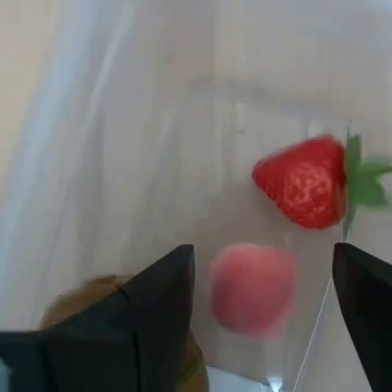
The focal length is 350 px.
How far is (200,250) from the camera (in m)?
0.141

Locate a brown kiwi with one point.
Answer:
(91, 296)

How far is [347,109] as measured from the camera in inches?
5.35

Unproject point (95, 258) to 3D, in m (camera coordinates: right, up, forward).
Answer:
(-0.040, -0.025, 0.146)

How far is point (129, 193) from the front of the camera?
145 millimetres

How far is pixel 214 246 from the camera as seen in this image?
14.0 centimetres

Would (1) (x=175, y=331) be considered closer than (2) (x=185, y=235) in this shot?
Yes

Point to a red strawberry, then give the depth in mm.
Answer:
(306,181), 110 mm

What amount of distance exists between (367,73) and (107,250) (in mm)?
127

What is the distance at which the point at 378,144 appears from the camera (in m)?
0.134

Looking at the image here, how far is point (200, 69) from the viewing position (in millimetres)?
144

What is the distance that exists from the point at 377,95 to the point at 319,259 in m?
0.070

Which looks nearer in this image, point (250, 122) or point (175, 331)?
point (175, 331)

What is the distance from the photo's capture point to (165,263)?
90mm

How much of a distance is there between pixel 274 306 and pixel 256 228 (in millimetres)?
31

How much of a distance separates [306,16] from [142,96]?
0.242 feet

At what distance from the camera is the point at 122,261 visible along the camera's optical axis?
0.145m

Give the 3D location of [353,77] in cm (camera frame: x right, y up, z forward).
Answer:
(6.3, 4.8, 13.6)
